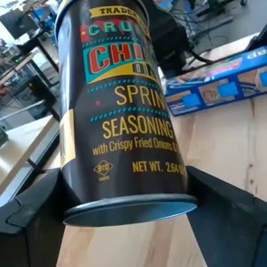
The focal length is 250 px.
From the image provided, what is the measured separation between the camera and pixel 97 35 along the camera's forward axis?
0.10 m

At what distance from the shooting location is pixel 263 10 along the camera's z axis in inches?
92.67

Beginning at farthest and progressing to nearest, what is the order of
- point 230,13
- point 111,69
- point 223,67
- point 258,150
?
point 230,13 → point 223,67 → point 258,150 → point 111,69

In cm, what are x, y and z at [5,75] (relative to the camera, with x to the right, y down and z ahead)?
(-192.8, -87.5, 351.4)

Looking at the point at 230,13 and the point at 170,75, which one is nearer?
the point at 170,75

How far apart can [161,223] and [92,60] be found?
11.56 inches

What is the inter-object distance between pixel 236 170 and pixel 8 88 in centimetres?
396.5

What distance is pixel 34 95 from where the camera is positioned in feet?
12.52

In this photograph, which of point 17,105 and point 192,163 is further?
point 17,105

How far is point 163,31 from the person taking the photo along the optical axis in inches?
19.47

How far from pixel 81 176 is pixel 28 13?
4362 millimetres

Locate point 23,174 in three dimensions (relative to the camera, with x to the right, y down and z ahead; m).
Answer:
(-0.299, 0.112, 0.637)

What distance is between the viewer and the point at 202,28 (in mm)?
2774

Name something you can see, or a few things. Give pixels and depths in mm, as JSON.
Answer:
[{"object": "blue box", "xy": [254, 67], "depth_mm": 417}]

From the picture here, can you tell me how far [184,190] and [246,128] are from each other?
357 mm

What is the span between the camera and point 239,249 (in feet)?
0.22

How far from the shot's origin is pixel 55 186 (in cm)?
8.2

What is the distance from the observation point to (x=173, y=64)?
53.7cm
